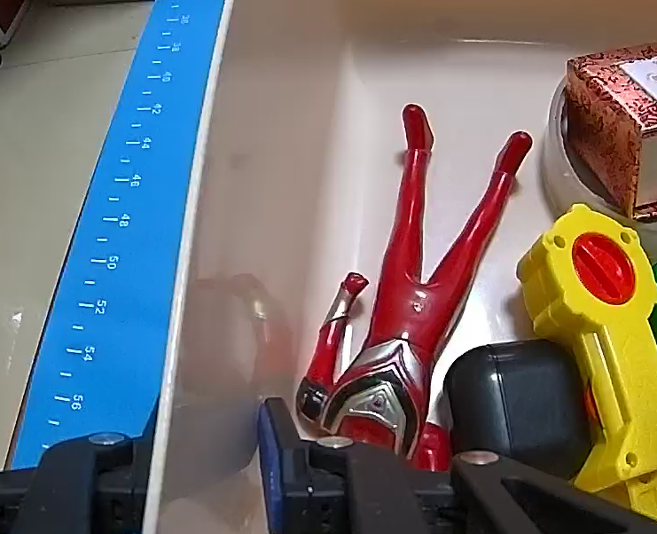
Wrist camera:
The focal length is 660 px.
Distance of the yellow toy gun from the lens? No need to be exact. Don't use digits. (Use "not visible" if it's out of view.)
Answer:
nineteen centimetres
Estimate the camera's range to the dark case. No need to be exact. Don't use digits. (Use "not visible" if it's out of view.)
Answer:
nineteen centimetres
Locate a beige bin with one point. (Use "not visible" if it's out of view.)
Answer:
(214, 170)
